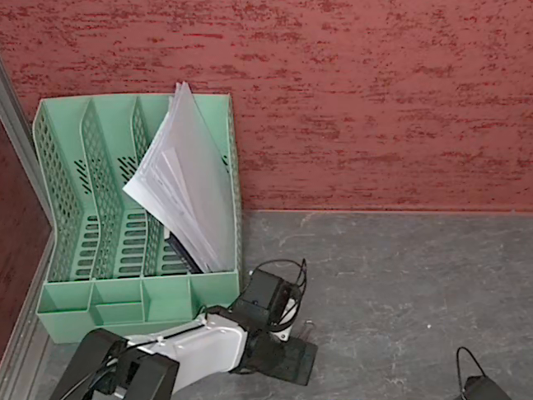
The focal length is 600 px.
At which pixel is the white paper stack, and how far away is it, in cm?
(186, 181), 96.1 cm
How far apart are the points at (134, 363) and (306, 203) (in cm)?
74.0
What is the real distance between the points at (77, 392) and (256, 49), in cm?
65.9
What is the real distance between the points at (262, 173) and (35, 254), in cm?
48.5
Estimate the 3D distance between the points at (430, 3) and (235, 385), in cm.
67.9
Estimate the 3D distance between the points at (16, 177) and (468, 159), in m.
0.862
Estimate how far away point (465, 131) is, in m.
1.115
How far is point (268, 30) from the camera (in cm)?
95.5
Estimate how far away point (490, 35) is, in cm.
96.5
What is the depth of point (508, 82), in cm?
103.1
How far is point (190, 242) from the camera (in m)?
0.984
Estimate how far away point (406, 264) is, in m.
1.155
